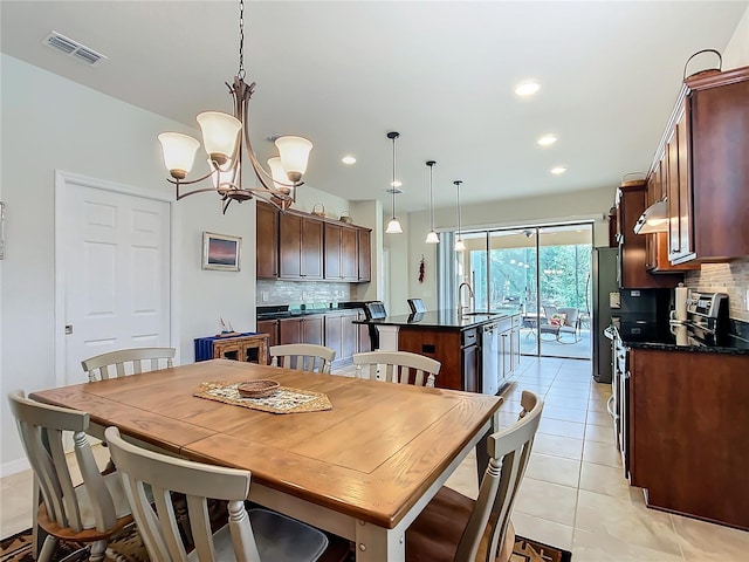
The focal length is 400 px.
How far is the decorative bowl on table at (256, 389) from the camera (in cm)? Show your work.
Edges: (237, 391), (279, 386)
Physical span ≈ 18.2 cm
Span in pixels = √((279 − 237)² + (391 − 386)²) = 42 px
Depth = focal length × physical span ÷ span in pixels = 400 × 18.2 ÷ 42 = 173.3 cm
